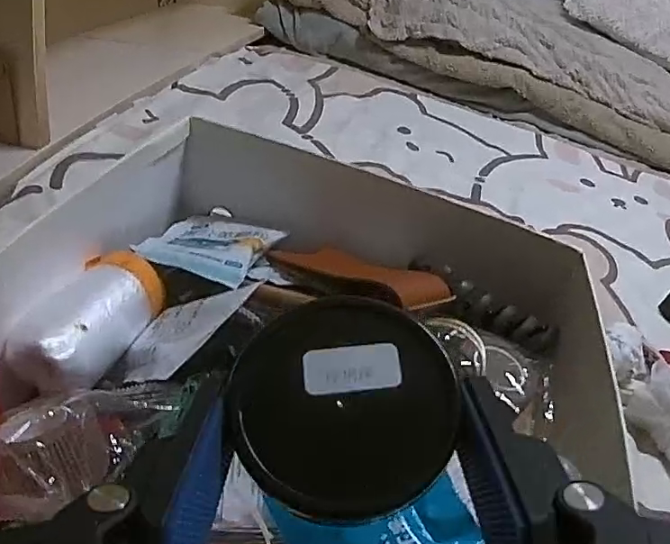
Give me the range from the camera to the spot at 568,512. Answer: ~7.3 cm.
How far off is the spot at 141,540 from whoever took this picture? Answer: ~7.2 cm.
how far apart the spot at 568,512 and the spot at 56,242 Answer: ~23.2 cm.
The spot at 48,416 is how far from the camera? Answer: ~16.8 cm.
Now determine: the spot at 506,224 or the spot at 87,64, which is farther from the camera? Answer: The spot at 87,64.
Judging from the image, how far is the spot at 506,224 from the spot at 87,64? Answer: ~58.2 cm.
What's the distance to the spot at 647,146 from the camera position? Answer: ~83.6 cm.
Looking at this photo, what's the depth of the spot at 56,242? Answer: ~23.1 cm.
